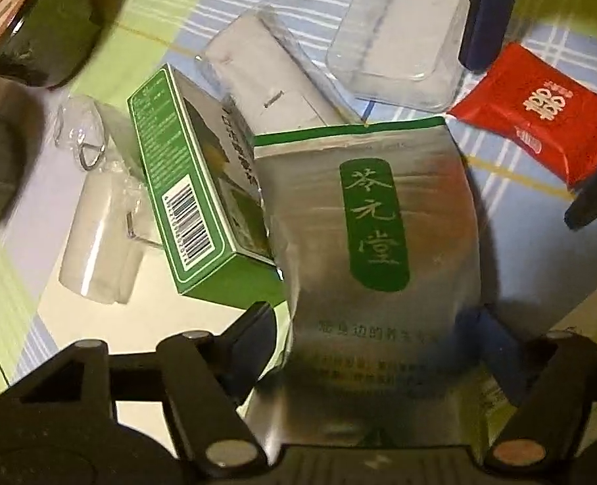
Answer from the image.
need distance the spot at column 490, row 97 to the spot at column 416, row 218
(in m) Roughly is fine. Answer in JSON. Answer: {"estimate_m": 0.07}
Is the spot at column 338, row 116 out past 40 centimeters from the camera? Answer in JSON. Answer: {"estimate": false}
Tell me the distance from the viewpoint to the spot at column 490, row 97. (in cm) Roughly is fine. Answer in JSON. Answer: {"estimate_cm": 17}
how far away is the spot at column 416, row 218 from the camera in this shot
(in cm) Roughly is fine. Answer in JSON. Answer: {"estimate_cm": 15}
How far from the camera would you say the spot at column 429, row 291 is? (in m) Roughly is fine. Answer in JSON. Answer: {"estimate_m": 0.13}
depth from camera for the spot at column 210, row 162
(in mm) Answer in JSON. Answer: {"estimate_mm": 197}
